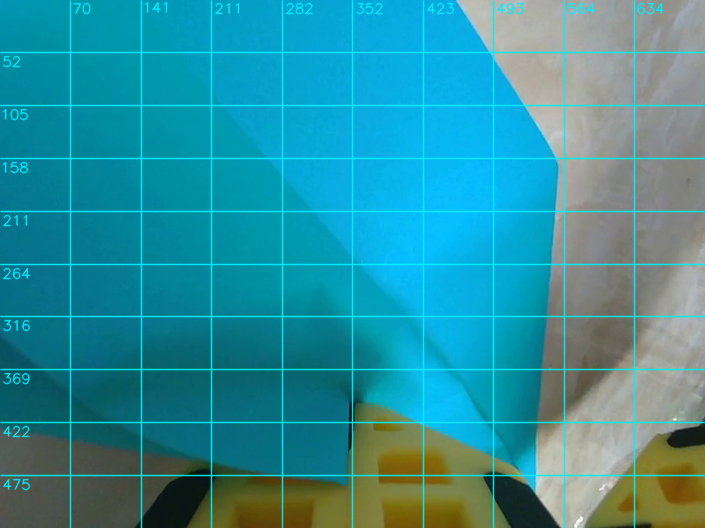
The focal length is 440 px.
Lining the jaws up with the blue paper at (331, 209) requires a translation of 0.1 inches to the left and 1.8 inches up.
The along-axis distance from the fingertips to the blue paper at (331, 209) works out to 0.3 inches.
